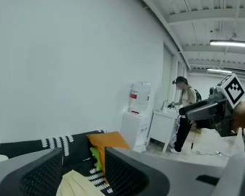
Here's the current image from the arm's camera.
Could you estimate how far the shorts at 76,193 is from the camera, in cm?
62.3 cm.

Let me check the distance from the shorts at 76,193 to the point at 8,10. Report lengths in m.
1.536 m.

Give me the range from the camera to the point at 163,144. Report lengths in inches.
105.0 in.

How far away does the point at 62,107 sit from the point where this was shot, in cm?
89.7 cm.

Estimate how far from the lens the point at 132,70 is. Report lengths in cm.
171.1 cm.

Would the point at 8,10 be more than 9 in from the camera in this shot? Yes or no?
Yes.

